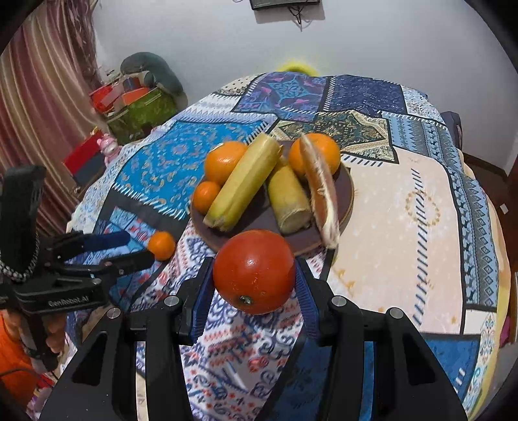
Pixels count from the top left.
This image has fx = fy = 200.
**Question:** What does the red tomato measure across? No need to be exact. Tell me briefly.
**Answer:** Somewhere near 44 millimeters.

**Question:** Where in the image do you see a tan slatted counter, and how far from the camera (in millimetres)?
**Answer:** No tan slatted counter in view, so I can't say.

